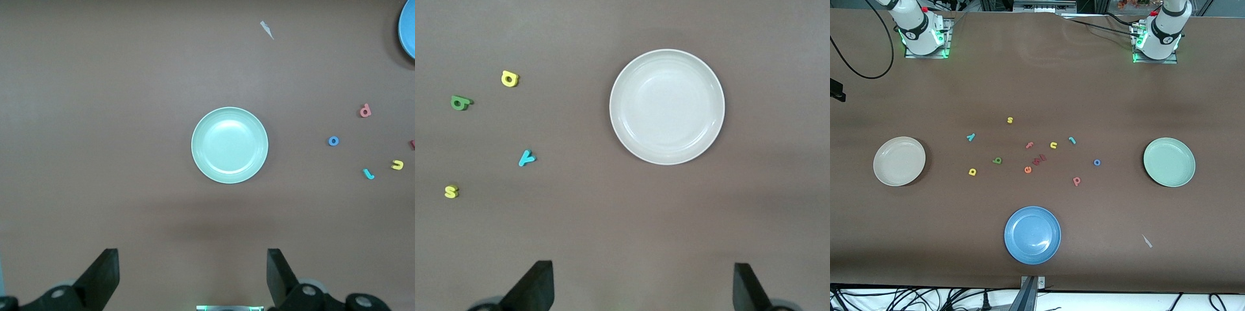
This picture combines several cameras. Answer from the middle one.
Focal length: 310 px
- How wide is the beige plate @ column 666, row 107, so I know how far to open the claw? No need to be exact.
- 0.20 m
- What's the range from the camera to the beige plate @ column 666, row 107? No need to be exact.
- 0.54 m
